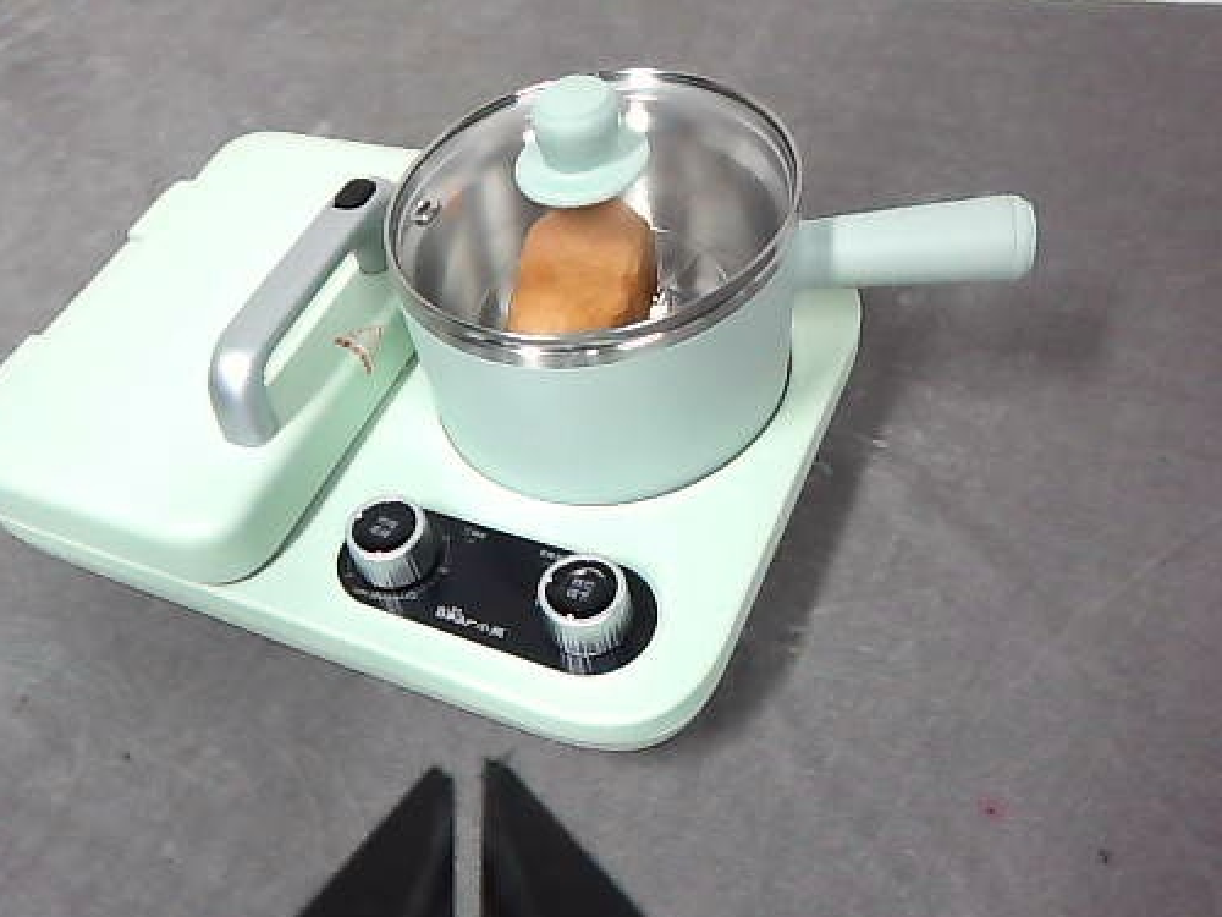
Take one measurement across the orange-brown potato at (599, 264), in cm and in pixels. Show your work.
Physical size ≈ 5.0 cm
Edge pixels: (520, 275), (653, 258)
Size in pixels = √((653 − 520)² + (275 − 258)²) = 134 px
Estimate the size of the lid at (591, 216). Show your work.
Physical size ≈ 15.3 cm
Edge pixels: (396, 273), (798, 158)
Size in pixels = √((798 − 396)² + (273 − 158)²) = 418 px
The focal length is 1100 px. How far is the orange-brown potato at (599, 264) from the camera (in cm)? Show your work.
Distance = focal length × physical size / size in pixels = 1100 × 5.0 / 134 = 41.0 cm
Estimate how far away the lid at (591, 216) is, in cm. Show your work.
Distance = focal length × physical size / size in pixels = 1100 × 15.3 / 418 = 40.3 cm
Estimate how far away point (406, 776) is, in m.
0.45
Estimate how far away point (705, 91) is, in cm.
42.6
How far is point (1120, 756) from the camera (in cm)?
39.4
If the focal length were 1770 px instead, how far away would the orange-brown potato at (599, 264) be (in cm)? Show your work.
Distance = focal length × physical size / size in pixels = 1770 × 5.0 / 134 = 66.0 cm
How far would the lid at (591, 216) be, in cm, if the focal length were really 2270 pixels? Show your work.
Distance = focal length × physical size / size in pixels = 2270 × 15.3 / 418 = 83.1 cm
